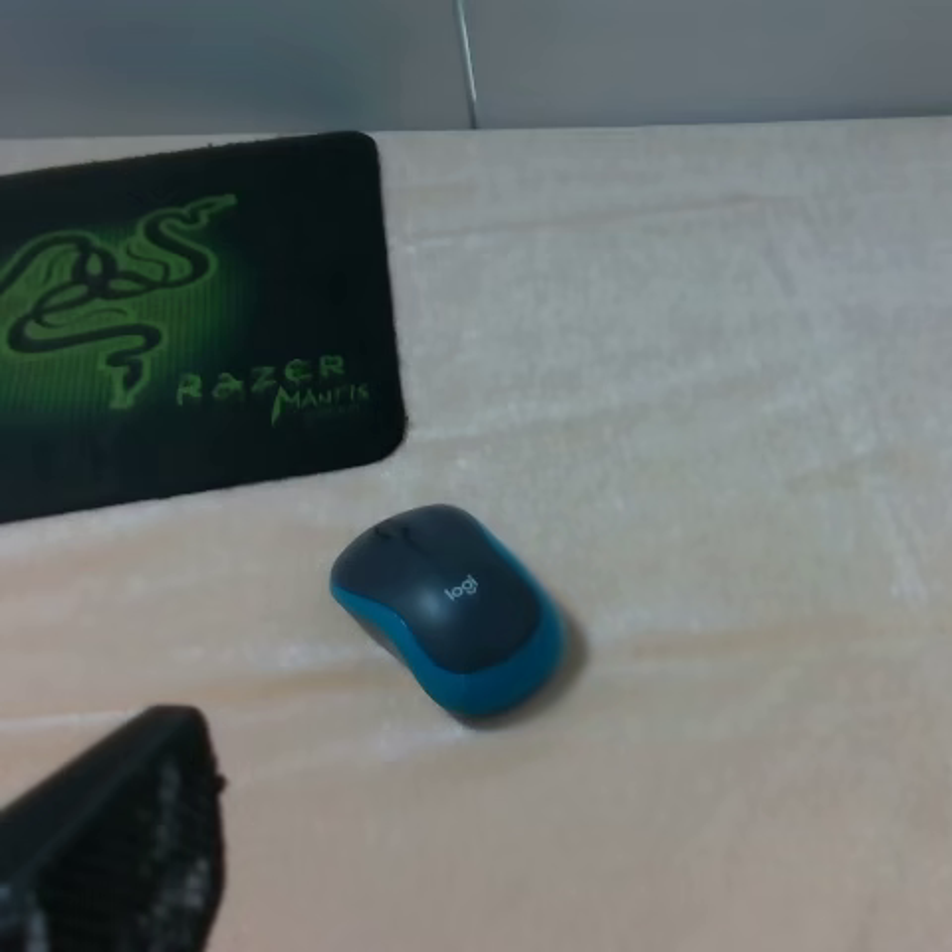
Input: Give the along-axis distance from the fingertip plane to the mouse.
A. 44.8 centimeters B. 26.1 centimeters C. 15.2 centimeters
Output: B.
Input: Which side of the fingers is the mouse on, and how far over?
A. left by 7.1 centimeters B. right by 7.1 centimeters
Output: A.
